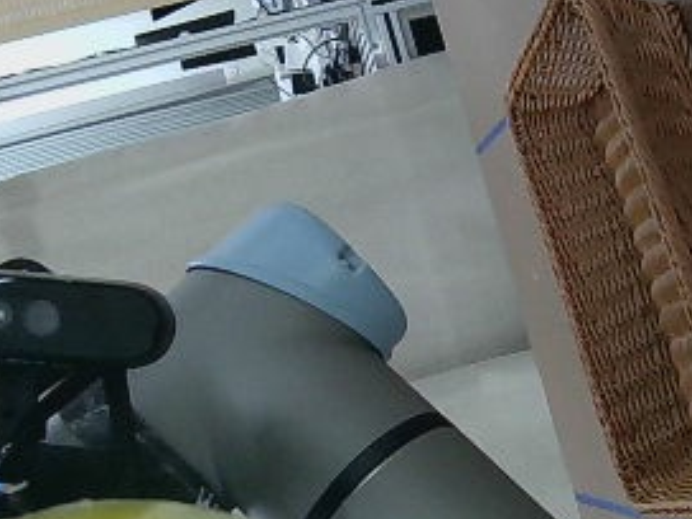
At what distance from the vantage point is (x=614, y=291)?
34.66 inches

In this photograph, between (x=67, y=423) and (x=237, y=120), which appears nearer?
(x=67, y=423)

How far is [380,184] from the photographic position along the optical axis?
5.931ft

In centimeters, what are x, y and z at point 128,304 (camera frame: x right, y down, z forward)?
(-5.7, 1.2, 31.0)

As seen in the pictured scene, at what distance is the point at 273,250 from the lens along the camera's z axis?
1.433ft

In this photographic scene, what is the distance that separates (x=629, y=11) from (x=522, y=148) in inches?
8.39

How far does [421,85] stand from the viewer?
1.82m

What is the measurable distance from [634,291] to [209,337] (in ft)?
1.74

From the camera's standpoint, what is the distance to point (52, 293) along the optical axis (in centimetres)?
30.6

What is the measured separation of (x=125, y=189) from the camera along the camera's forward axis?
1819 mm

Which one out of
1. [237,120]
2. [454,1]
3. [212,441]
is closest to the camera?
[212,441]

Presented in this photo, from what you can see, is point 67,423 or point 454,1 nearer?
point 67,423

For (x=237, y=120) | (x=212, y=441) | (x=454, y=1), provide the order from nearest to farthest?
(x=212, y=441) → (x=454, y=1) → (x=237, y=120)

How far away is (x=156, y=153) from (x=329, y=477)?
4.874 ft

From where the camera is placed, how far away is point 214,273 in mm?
434

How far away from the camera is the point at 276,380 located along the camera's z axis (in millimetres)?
406

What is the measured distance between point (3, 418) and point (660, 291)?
0.61 meters

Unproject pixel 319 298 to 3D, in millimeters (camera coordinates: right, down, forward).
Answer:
(-10, 14, 427)

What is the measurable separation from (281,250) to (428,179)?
1383mm

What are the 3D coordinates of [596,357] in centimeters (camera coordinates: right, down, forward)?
(18.7, 7.3, 87.1)

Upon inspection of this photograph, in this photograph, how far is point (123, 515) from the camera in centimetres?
11.4

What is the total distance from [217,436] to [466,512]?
9.1 cm

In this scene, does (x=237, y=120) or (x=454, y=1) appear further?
(x=237, y=120)
